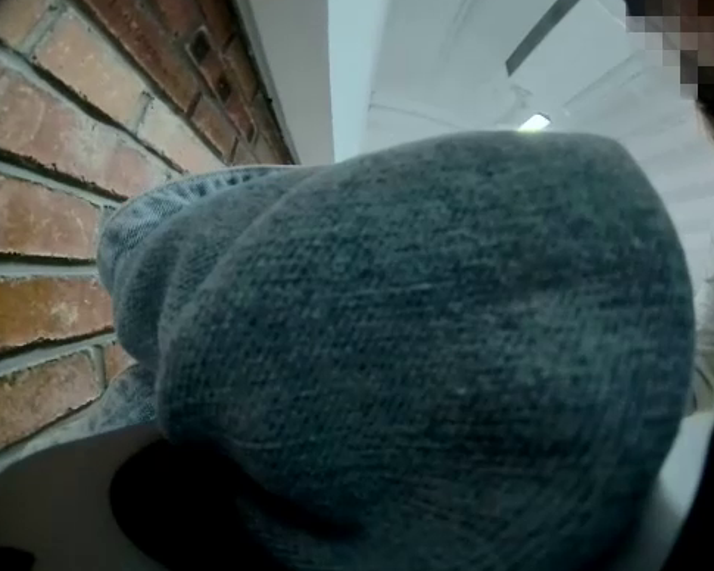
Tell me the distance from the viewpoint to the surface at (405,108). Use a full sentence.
Along the camera's viewing axis, the surface at (405,108) is 174 centimeters out.
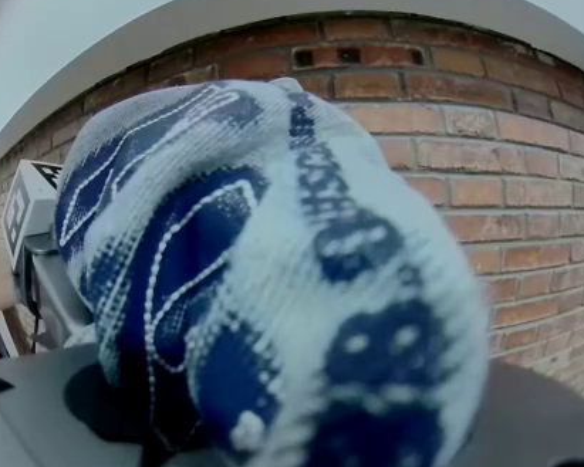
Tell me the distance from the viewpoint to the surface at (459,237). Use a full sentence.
Along the camera's viewing axis, the surface at (459,237) is 31 centimeters out.
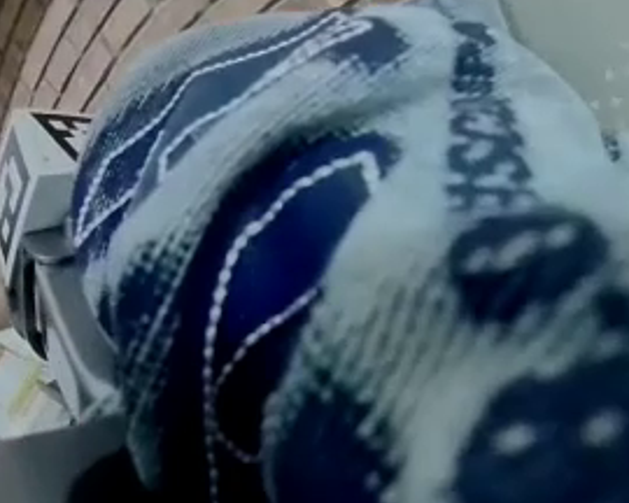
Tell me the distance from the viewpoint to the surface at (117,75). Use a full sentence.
Along the camera's viewing axis, the surface at (117,75) is 54 centimeters out.
